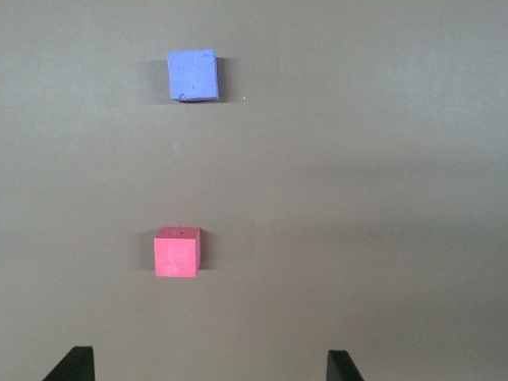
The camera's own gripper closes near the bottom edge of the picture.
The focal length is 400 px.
How far apart are the fingertips and the block at (190,68)? Answer: 43.5 centimeters
